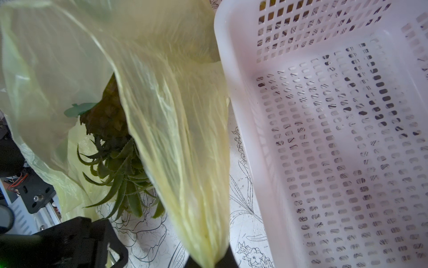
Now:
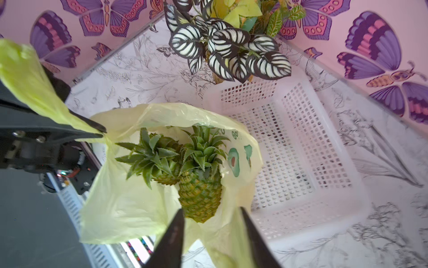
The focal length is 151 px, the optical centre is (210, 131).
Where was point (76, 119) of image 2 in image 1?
moved
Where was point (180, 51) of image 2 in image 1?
out of view
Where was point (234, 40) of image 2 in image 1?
out of view
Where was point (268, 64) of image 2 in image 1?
out of view
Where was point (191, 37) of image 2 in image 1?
out of view
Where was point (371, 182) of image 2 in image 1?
out of view
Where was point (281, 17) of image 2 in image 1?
out of view
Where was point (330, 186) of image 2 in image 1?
out of view
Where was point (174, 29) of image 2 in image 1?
out of view
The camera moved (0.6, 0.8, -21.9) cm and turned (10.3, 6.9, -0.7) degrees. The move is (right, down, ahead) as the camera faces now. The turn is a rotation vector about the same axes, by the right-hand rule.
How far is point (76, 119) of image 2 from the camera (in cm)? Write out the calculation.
Same point in image 1: it moved, so can't triangulate
Depth ≈ 13.7 cm
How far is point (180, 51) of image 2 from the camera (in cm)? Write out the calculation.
Same point in image 1: out of view, so can't triangulate
Depth ≈ 26.8 cm
